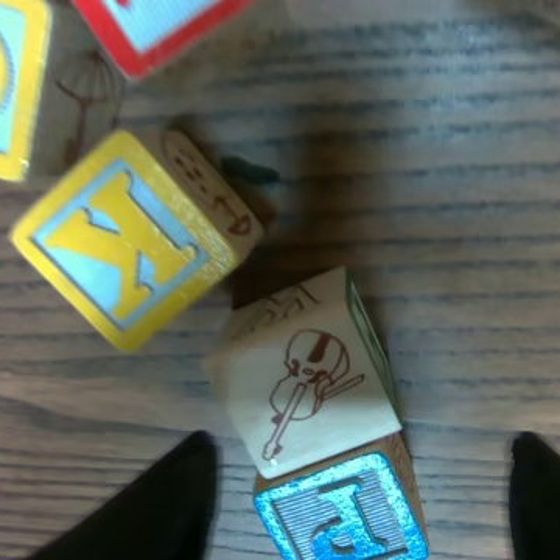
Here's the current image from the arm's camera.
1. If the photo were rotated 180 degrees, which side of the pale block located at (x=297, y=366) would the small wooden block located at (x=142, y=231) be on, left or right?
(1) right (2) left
1
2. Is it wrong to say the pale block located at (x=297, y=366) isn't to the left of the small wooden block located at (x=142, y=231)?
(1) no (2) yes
1
